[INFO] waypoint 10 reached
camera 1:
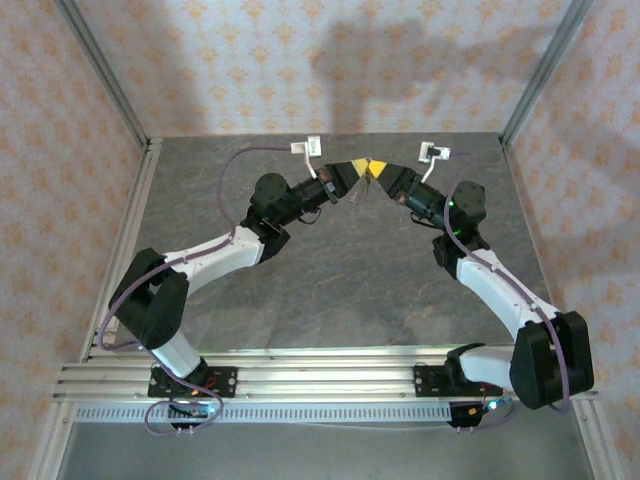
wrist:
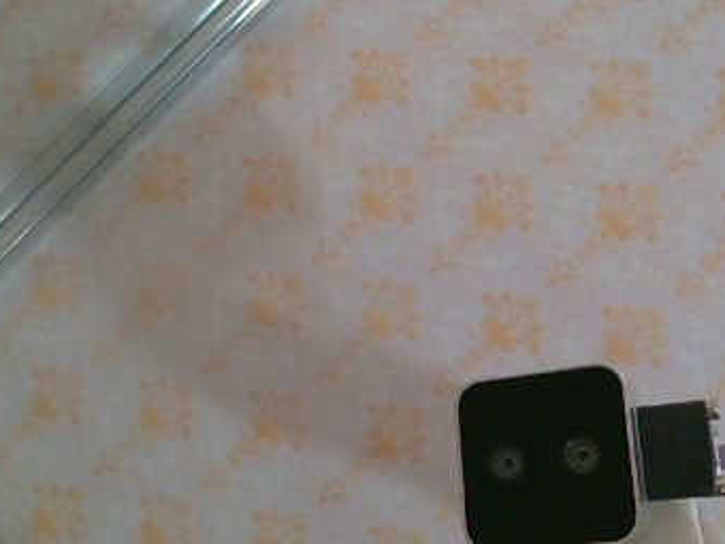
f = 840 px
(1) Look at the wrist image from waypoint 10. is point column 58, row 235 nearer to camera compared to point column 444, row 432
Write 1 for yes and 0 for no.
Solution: 0
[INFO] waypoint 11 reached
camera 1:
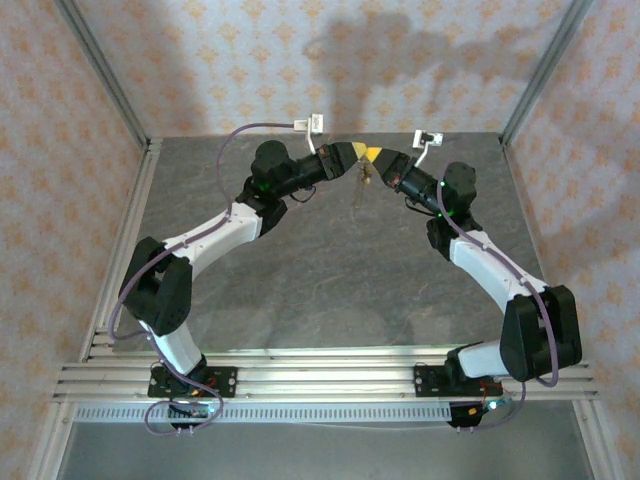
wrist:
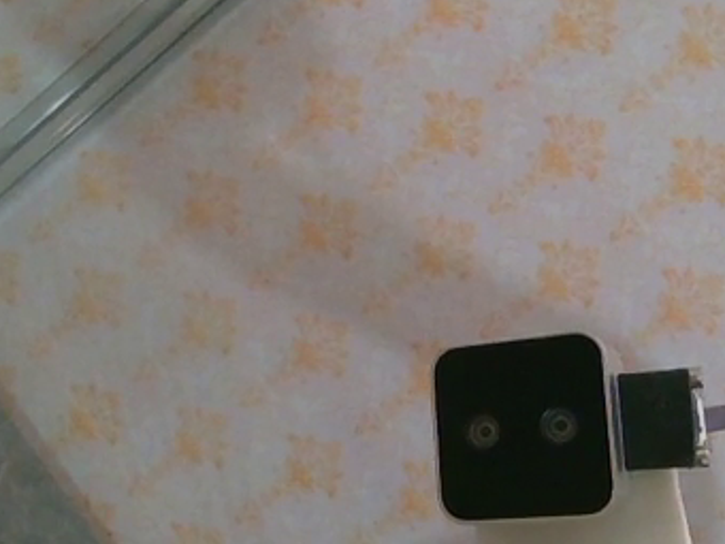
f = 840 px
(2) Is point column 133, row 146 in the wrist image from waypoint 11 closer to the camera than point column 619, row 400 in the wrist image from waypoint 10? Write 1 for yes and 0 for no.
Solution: 0
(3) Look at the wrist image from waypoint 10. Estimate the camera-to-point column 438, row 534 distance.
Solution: 0.619m
